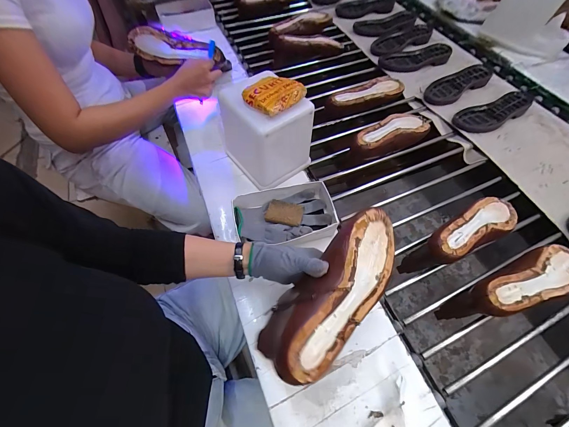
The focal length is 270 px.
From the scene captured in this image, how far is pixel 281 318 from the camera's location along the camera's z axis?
363mm

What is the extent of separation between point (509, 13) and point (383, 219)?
1096 mm

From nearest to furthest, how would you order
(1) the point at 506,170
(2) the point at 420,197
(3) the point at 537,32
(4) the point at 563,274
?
1. (4) the point at 563,274
2. (1) the point at 506,170
3. (2) the point at 420,197
4. (3) the point at 537,32

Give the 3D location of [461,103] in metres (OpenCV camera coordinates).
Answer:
(0.558, -0.345, 0.836)

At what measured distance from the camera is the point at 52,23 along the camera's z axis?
0.584 meters

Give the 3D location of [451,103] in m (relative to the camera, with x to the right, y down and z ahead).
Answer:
(0.527, -0.345, 0.836)

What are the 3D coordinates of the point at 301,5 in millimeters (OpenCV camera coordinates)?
(84, -1011, 1291)

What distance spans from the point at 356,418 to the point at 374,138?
0.568 meters

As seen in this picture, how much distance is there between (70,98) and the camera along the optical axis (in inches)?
19.23

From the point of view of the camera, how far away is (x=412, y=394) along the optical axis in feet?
1.302

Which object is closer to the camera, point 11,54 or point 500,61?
point 11,54

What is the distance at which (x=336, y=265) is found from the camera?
329 millimetres

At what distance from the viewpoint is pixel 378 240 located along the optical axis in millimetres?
357

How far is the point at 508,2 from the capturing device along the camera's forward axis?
907 mm

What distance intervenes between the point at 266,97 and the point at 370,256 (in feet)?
1.032

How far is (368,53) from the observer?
0.984 meters

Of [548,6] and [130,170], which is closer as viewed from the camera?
[130,170]

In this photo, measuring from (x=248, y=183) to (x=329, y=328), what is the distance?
0.377m

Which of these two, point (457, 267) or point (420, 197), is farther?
point (420, 197)

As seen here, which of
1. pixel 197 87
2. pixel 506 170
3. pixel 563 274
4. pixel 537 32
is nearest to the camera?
pixel 563 274

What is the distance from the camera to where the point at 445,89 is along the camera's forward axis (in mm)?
869

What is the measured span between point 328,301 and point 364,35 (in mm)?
1205

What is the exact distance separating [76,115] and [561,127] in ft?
4.149
